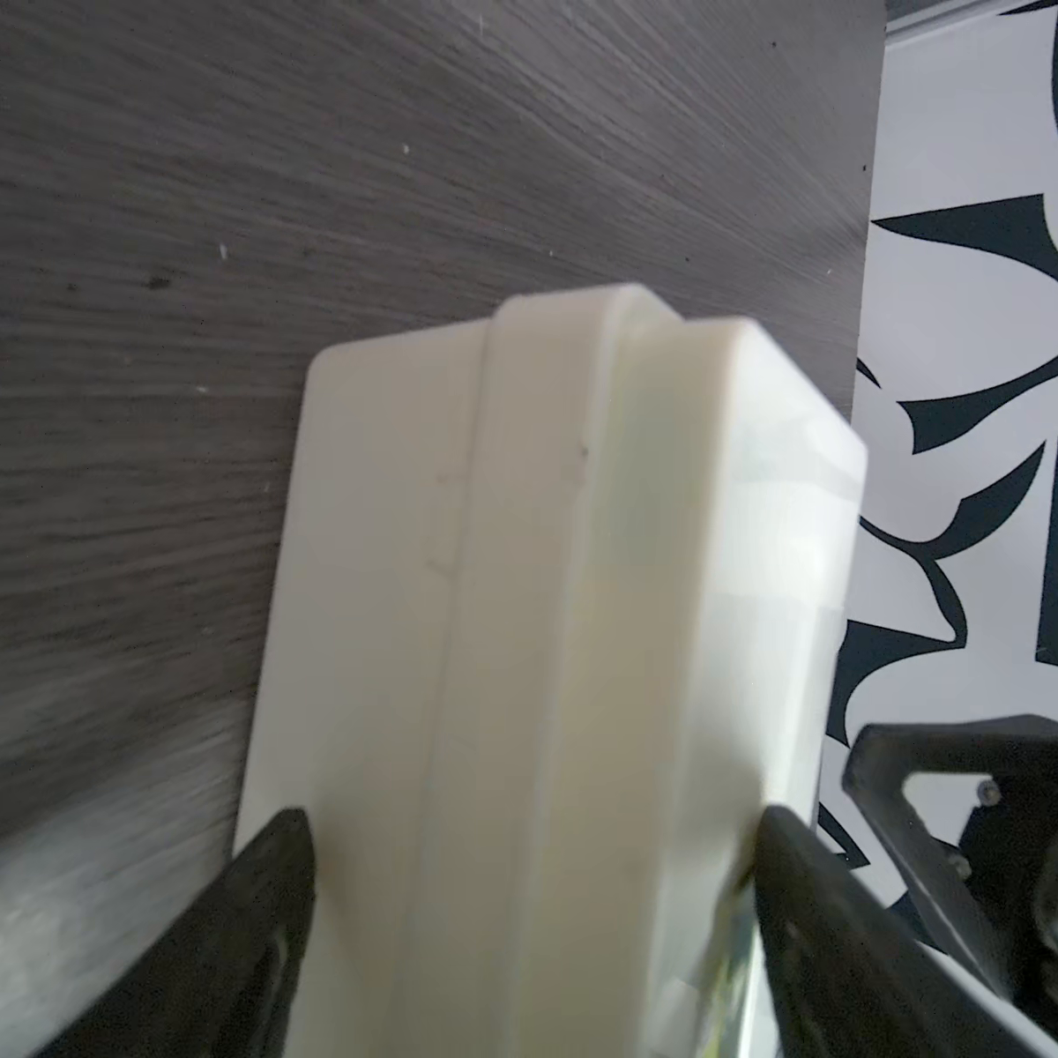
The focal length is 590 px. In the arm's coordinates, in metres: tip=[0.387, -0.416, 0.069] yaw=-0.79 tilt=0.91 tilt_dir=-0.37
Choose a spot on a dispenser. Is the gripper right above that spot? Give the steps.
Dispenser: pixel (527, 596)
Going straight down, the gripper lands at: (518, 844)
Error right in the image: about -0.009 m
Error up in the image: about 0.042 m
Image right, in the arm's axes = (cos(yaw), sin(yaw)) = (cos(-0.79), sin(-0.79)) = (0.704, -0.710)
Image up, in the arm's axes = (-sin(yaw), cos(yaw)) = (0.710, 0.704)
Move = error right * image right + error up * image up = -0.009 * (0.704, -0.710) + 0.042 * (0.710, 0.704) = (0.023, 0.036) m
Goal = tip + move = (0.387, -0.416) + (0.023, 0.036) = (0.410, -0.380) m
Distance to move = sqrt(0.023^2 + 0.036^2) = 0.043 m
Lined up (within 0.02 m)? 0.043 >= 0.02, so no
